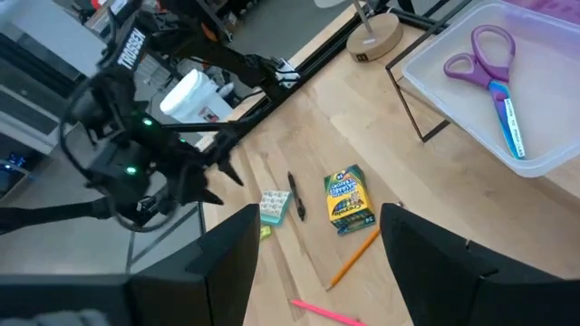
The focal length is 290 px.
Query: With depth held fixed, what translation aligns the gripper with the purple-handled scissors near (486, 75)?
a. right 21.2 cm; up 3.5 cm b. right 21.2 cm; down 3.5 cm c. left 21.2 cm; down 3.5 cm d. left 21.2 cm; up 3.5 cm
Result: a. right 21.2 cm; up 3.5 cm
Query: State the up/down offset of the pink pen near (296, 302) from the gripper's pointing line in the tool frame.
a. down 33.8 cm b. up 33.8 cm
Result: a. down 33.8 cm
Query: Suppose you drive the end effector forward by 20 cm. Would you still come up short of the purple-handled scissors near (486, 75)?
a. Yes b. No
Result: a. Yes
Query: how far till the fingertips are even with the pink pen near (296, 302)
a. 52.4 cm b. 28.6 cm
Result: b. 28.6 cm
